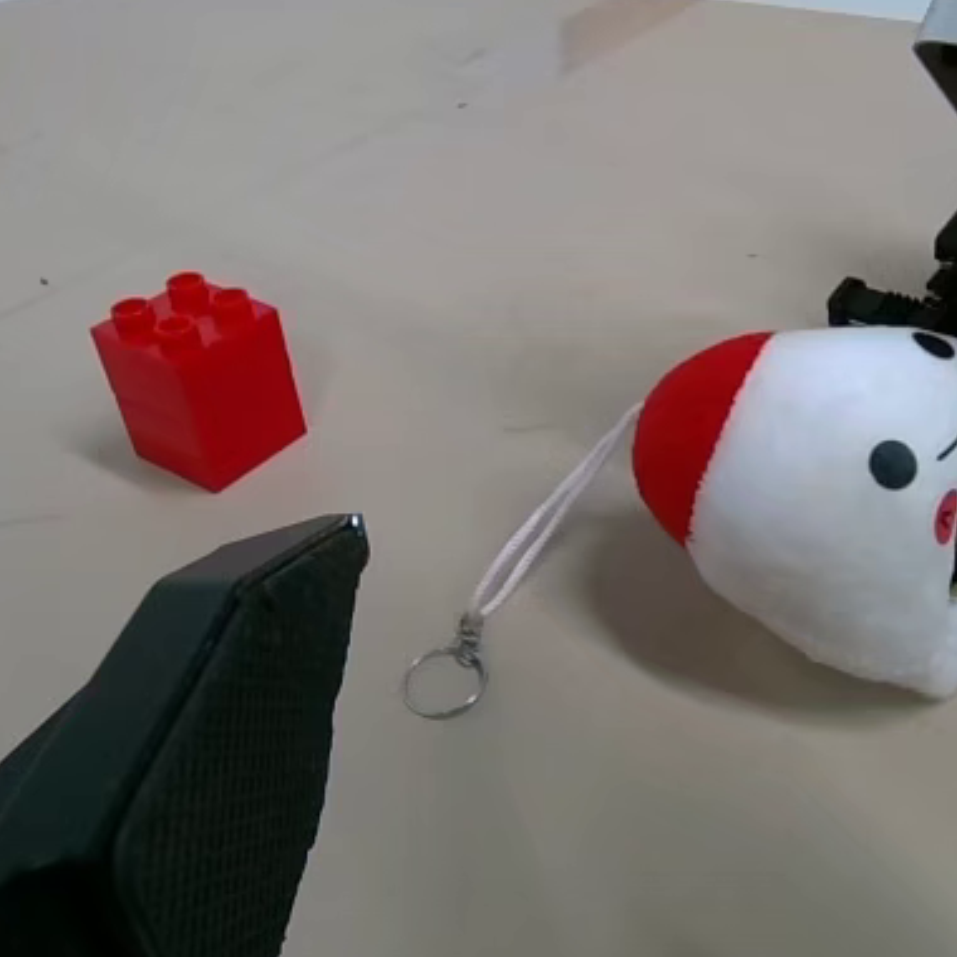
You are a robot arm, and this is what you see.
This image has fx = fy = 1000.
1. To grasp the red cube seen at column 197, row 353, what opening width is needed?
roughly 1.6 inches
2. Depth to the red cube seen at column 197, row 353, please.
roughly 8.4 inches
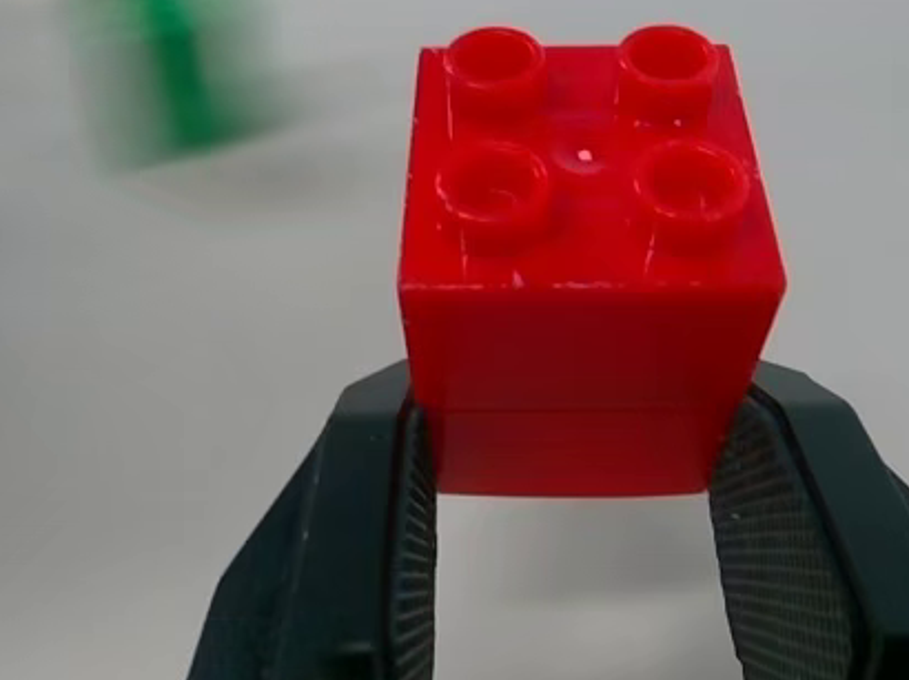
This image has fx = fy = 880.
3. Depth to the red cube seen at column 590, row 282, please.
roughly 2.8 inches
